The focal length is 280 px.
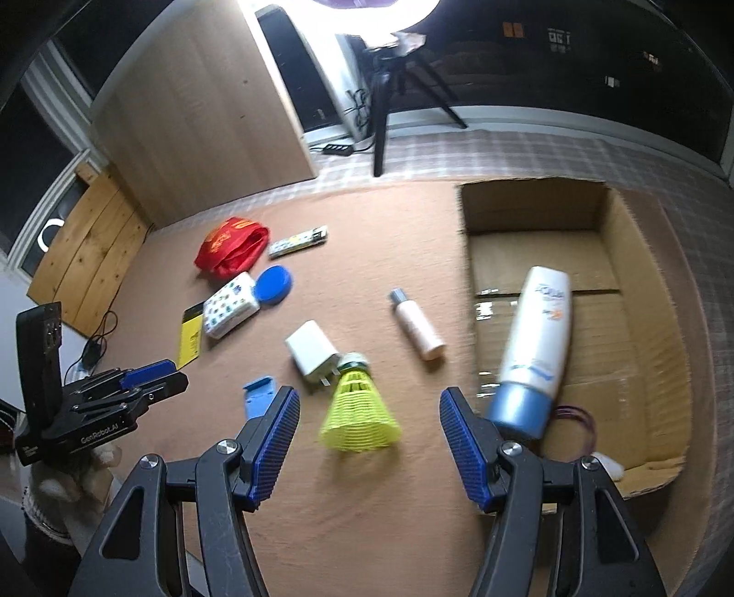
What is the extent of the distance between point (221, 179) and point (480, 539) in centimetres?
60.4

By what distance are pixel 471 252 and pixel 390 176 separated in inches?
6.87

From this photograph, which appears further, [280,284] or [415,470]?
[280,284]

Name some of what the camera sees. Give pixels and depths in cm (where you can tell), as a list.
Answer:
- cardboard box (652, 285)
- blue cap (274, 285): 29.4 cm
- shuttlecock (360, 409): 17.1 cm

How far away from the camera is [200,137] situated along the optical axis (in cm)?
34.9

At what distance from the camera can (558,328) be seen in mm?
163

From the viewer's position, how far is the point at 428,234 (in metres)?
0.272

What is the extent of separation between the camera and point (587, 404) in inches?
6.01

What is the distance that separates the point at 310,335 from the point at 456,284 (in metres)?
0.133

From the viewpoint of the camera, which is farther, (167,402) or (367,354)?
(167,402)

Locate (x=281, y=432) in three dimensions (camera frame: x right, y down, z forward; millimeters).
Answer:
(-28, 37, 84)

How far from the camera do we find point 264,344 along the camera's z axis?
0.907 feet

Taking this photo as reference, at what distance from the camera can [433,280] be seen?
24.7 centimetres

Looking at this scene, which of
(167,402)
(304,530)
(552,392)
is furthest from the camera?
(167,402)

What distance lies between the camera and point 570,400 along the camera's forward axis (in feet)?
0.523

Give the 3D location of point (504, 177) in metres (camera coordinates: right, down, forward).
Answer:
(0.163, -0.169, 0.283)

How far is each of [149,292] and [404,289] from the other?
0.495 meters

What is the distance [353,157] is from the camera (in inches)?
15.47
